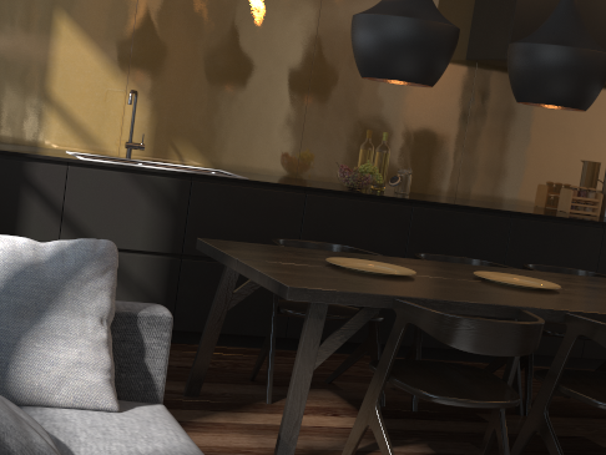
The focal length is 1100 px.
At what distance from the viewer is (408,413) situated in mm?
4932

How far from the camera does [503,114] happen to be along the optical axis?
274 inches

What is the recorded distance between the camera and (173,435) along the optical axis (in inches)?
104

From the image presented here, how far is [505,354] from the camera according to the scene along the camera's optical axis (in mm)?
3598

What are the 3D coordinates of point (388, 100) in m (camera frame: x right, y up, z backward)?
(0.51, 0.76, -6.66)

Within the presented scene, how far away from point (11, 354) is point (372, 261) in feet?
7.04

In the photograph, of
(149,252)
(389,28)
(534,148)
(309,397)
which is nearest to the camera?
(389,28)

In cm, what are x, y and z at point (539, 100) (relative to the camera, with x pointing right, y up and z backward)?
(93, 50, -440)

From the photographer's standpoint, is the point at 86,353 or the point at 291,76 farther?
the point at 291,76

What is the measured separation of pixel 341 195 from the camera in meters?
5.89

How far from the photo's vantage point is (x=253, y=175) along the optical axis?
6.18 m

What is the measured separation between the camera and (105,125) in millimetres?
6065

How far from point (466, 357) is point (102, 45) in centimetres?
269

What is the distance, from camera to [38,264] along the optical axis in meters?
2.72

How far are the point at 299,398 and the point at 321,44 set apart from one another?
3.22 meters

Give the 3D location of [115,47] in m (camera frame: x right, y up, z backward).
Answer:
(-1.03, 0.98, -6.03)

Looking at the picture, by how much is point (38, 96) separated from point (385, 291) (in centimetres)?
287

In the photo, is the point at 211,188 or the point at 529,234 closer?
the point at 211,188

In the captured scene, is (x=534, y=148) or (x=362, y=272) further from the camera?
(x=534, y=148)

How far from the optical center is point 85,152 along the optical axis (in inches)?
238

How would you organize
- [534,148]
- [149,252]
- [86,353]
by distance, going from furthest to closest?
[534,148]
[149,252]
[86,353]

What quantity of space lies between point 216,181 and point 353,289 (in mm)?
2051

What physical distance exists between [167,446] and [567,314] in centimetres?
194
